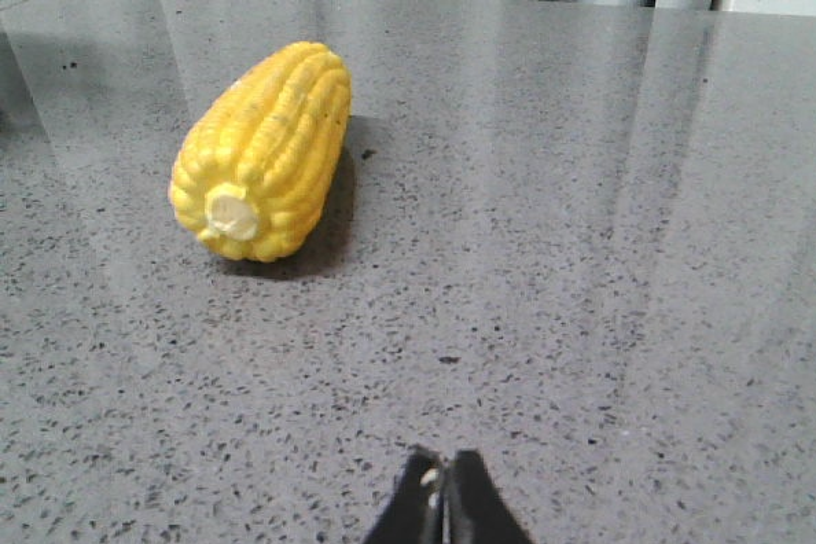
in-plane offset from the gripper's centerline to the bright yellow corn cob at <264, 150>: 2.3 inches left; 1.7 inches up.
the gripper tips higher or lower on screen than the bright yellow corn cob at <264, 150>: Lower.
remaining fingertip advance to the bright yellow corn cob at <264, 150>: 5.0 inches.
